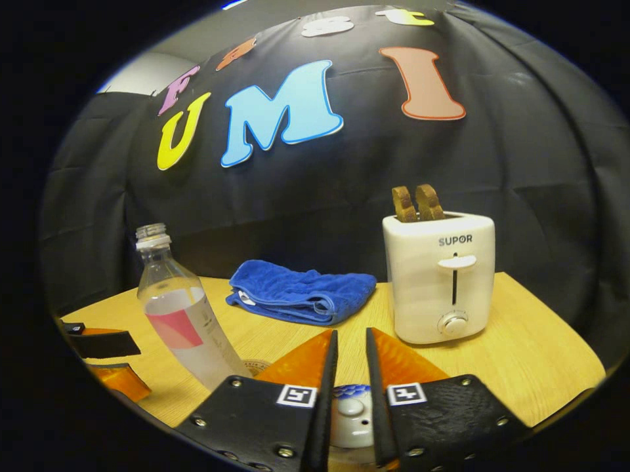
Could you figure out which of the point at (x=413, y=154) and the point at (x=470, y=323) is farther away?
The point at (x=413, y=154)
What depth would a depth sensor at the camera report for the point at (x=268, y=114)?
44 cm
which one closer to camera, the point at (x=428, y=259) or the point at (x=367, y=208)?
The point at (x=428, y=259)
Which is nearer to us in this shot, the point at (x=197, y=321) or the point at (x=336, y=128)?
The point at (x=197, y=321)
